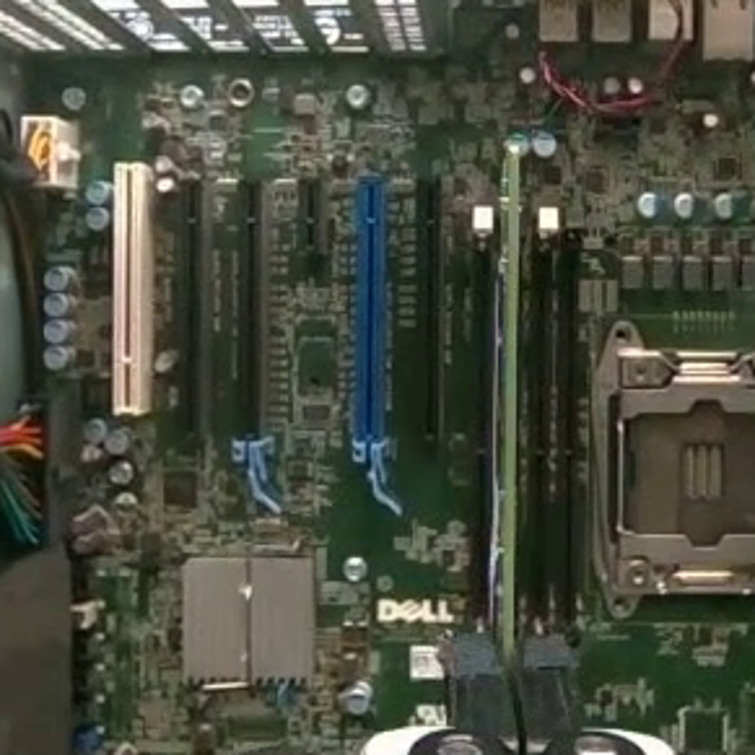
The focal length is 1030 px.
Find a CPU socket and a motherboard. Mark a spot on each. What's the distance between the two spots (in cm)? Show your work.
CPU socket: at (707, 502), depth ≈ 35.5 cm
Motherboard: at (447, 351), depth ≈ 35.8 cm
Gap in the image plane ≈ 10.4 cm
Depth gap = 35.8 - 35.5 = 0.3 cm
Distance = √(gap in the image plane² + depth gap²) = √(10.4² + 0.3²) = 10.4 cm
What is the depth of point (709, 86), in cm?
35.7
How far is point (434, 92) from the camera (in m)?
0.359
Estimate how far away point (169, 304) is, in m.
0.358
